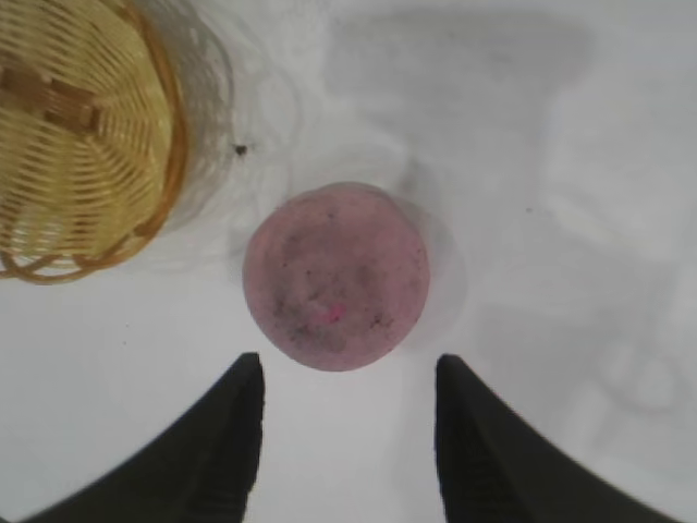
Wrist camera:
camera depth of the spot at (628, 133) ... 20.6 cm
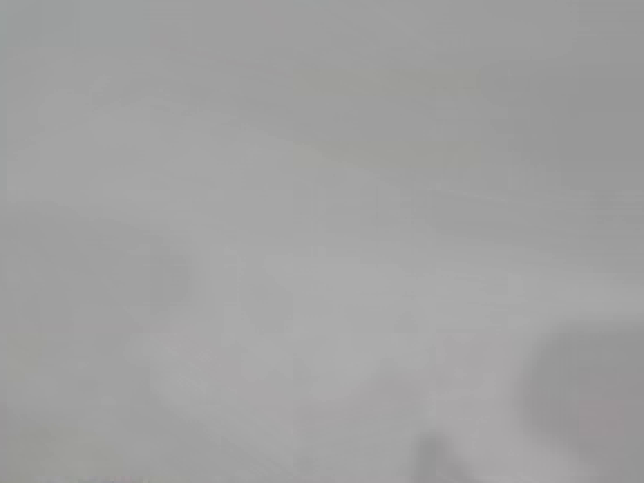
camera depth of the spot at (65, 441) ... 30.9 cm
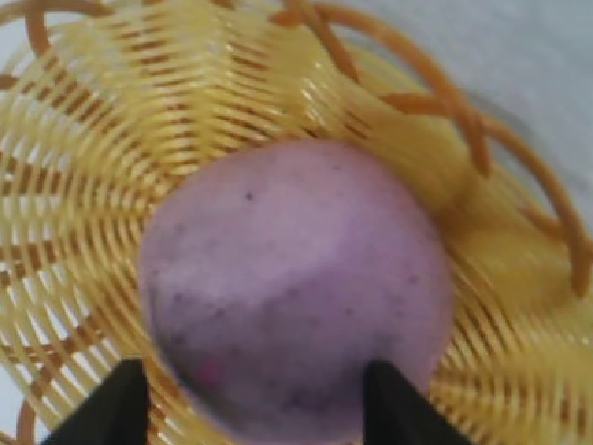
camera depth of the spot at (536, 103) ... 17.4 cm
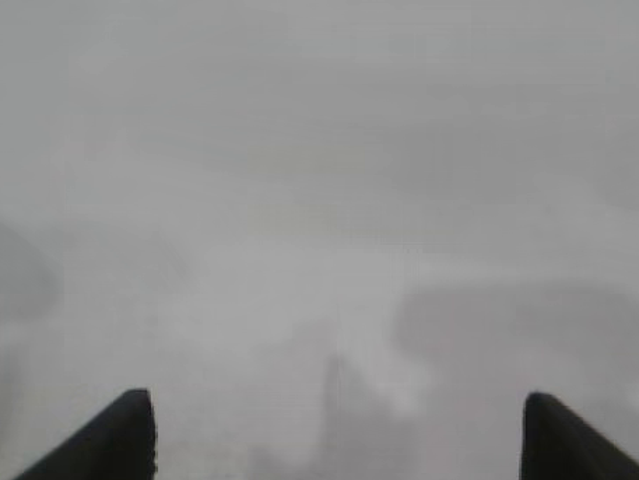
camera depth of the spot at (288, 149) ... 30.2 cm
